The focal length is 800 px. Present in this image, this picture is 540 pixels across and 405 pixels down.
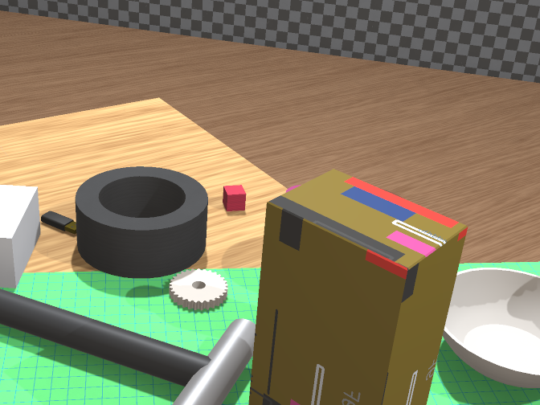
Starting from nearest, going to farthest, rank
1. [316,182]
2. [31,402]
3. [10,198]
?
[316,182]
[31,402]
[10,198]

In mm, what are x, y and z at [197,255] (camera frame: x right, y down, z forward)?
(-64, 46, 706)

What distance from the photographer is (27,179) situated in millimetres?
816

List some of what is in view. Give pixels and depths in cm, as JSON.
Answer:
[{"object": "bowl", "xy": [524, 329], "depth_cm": 65.3}, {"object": "gear", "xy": [201, 296], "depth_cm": 65.0}, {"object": "USB stick", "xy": [59, 222], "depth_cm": 73.5}]

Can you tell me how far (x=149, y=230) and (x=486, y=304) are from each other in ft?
0.93

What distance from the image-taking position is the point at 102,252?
0.67 m

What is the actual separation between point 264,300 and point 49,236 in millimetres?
313

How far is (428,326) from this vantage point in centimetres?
46.1

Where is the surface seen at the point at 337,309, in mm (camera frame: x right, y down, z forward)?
(37, 60, 447)

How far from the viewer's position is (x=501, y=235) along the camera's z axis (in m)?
2.37

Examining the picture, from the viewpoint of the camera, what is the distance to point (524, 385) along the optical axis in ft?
1.87

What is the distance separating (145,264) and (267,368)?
0.20m

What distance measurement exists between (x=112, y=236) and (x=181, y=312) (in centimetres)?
8.7

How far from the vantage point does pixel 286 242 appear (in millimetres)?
455

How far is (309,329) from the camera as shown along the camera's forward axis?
467 mm

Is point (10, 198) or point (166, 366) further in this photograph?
point (10, 198)

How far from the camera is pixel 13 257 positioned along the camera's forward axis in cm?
63.9
